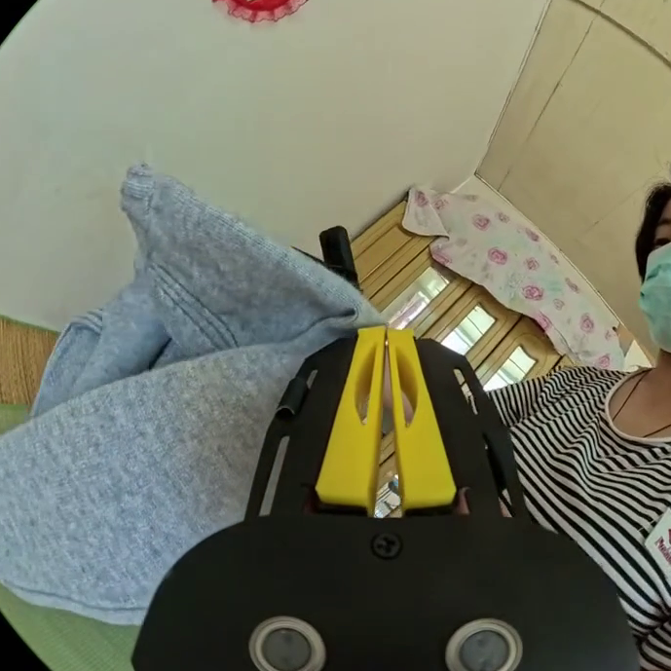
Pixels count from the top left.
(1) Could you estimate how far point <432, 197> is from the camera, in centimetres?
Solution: 143.9
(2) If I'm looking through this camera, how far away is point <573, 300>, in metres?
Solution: 1.222
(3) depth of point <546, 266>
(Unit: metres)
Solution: 1.300
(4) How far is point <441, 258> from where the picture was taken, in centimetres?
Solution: 139.9
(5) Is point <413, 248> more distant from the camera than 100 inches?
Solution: no
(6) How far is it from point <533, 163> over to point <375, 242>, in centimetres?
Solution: 125.0
